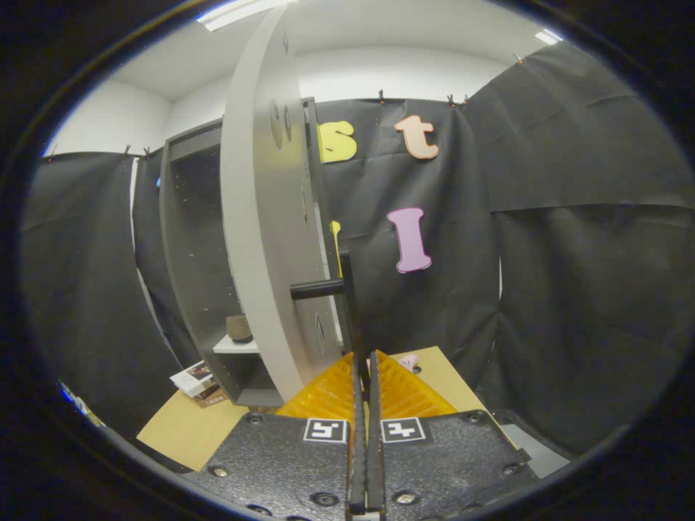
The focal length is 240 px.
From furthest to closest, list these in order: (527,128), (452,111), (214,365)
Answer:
(452,111)
(527,128)
(214,365)

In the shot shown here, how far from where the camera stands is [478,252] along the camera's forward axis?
0.46m

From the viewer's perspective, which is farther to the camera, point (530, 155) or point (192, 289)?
point (530, 155)

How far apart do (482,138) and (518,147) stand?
0.344 feet

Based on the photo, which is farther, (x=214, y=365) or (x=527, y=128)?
(x=527, y=128)

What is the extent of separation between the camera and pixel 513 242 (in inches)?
15.96

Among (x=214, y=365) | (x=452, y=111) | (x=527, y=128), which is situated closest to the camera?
(x=214, y=365)

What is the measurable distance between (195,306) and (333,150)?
419 millimetres

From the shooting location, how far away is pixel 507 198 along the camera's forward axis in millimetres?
394

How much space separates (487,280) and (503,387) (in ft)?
1.11

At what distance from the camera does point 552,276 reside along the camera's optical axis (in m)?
0.32

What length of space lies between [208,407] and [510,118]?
80.3 cm

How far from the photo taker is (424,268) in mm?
469

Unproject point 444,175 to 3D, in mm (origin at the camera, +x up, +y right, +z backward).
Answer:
(210, 203, -444)

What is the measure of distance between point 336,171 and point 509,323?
21.32 inches

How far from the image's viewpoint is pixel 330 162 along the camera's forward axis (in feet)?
1.48

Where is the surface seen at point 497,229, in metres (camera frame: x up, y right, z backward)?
(0.083, 0.324, -0.438)

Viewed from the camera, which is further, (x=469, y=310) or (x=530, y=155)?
(x=469, y=310)

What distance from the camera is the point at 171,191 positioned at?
17.8 centimetres

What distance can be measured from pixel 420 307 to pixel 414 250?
0.14 meters

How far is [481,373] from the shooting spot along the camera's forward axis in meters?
0.50

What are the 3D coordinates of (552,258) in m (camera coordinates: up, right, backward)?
(0.009, 0.374, -0.317)

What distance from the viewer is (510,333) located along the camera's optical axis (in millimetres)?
432
